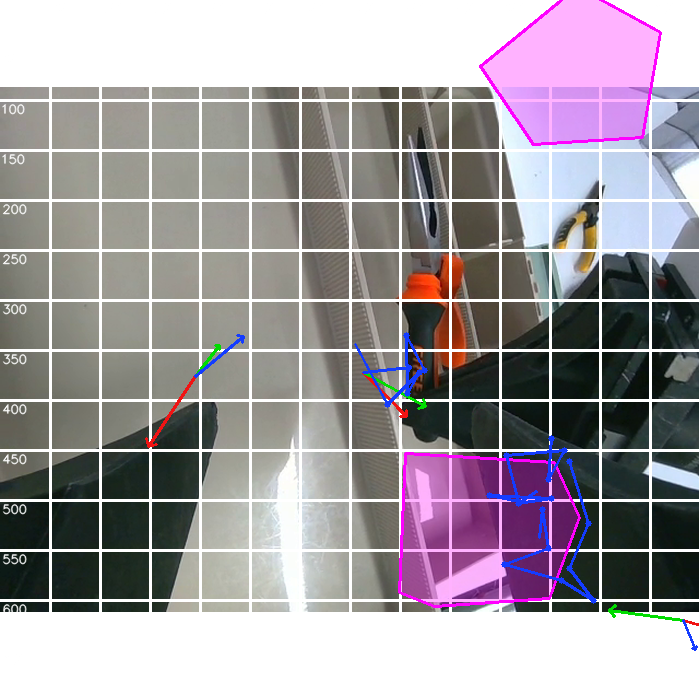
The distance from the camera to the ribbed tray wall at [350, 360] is 22.5 cm.
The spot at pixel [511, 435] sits 11.3 cm from the camera.
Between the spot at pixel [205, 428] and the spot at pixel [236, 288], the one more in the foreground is the spot at pixel [205, 428].
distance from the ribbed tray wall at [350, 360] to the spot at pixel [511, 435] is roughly 12.2 cm
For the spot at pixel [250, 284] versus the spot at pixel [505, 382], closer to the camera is the spot at pixel [505, 382].
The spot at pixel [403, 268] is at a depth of 32.5 cm.
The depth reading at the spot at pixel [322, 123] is 20.0 cm.
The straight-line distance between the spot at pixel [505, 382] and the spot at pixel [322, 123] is 14.7 cm.
